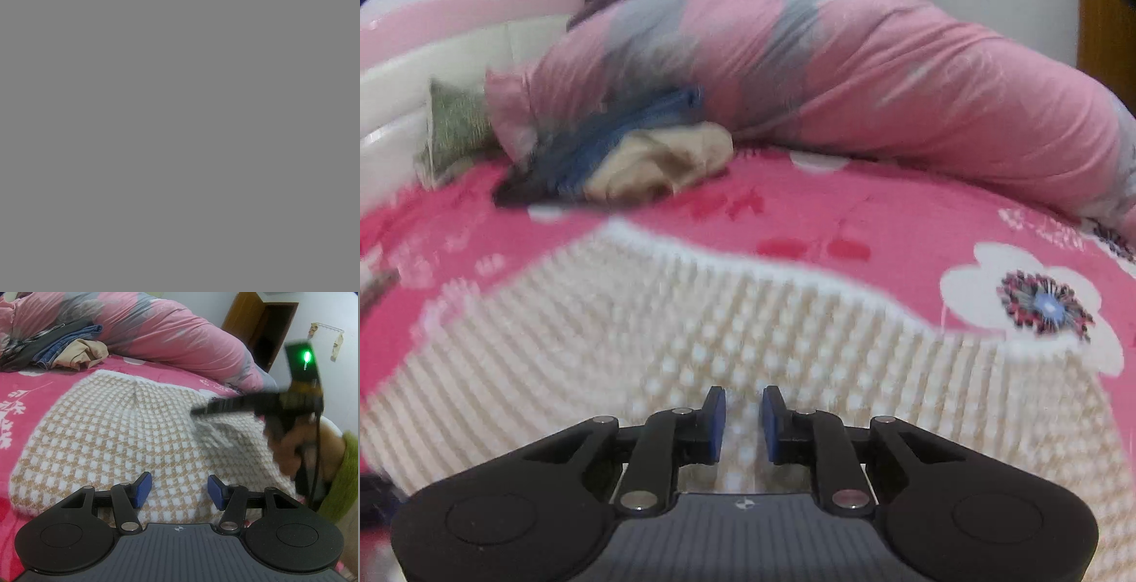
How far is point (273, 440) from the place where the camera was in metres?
0.170

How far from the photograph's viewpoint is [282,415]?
14.5 cm

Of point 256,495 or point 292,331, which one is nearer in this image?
point 256,495

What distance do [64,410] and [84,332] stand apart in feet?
1.337

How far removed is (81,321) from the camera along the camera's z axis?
1.167 ft

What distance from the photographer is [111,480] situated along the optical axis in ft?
0.404

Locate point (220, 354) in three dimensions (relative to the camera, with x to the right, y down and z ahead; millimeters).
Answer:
(194, -400, 714)

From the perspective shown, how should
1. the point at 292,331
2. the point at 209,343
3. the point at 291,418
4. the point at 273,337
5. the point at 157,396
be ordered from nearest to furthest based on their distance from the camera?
the point at 291,418 → the point at 157,396 → the point at 209,343 → the point at 292,331 → the point at 273,337

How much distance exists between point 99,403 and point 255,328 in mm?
3104

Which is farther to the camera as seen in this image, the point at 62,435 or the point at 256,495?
the point at 62,435

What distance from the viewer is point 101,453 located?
0.453ft

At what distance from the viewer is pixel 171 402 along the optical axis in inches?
10.72

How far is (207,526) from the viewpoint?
0.061m

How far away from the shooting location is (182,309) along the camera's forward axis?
57.1cm

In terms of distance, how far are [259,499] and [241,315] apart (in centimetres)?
280.4

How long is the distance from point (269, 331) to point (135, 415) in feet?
9.675

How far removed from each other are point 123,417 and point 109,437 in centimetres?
5.6

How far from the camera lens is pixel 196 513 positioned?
133 mm

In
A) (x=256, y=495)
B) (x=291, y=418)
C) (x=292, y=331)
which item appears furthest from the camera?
(x=292, y=331)

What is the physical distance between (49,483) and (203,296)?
9.593 feet

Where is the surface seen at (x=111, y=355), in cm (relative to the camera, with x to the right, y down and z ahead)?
(-27.9, -33.5, 57.9)

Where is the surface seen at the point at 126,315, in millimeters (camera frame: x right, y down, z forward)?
(-200, -456, 468)

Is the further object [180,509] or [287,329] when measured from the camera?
[287,329]
